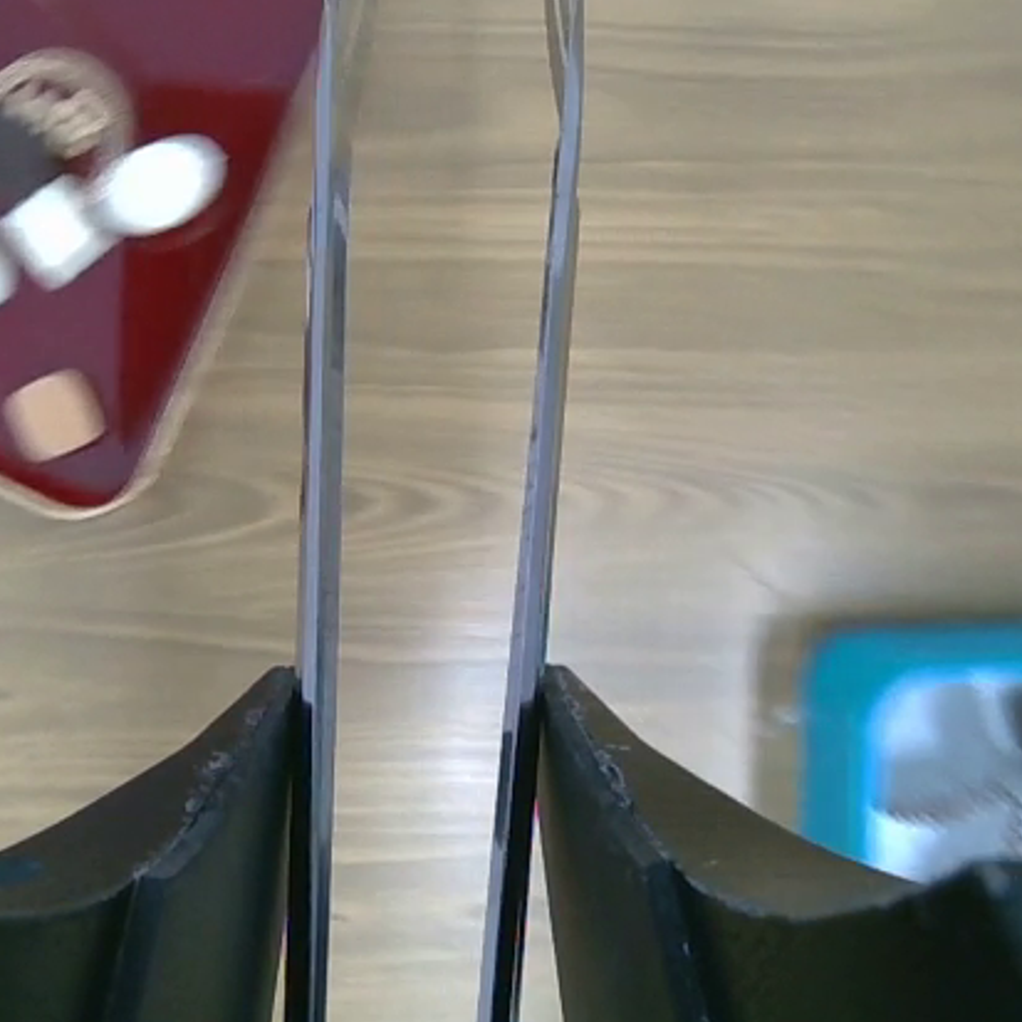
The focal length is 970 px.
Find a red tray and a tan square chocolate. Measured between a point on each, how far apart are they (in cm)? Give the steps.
Red tray: at (199, 50), depth ≈ 34.3 cm
Tan square chocolate: at (55, 416), depth ≈ 35.0 cm
Difference across the image ≈ 14.1 cm
Depth difference = 35.0 - 34.3 = 0.7 cm
Straight-line distance = √(difference across the image² + depth difference²) = √(14.1² + 0.7²) = 14.1 cm
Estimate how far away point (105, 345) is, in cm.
35.6
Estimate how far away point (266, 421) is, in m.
0.363
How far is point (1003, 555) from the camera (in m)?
0.370
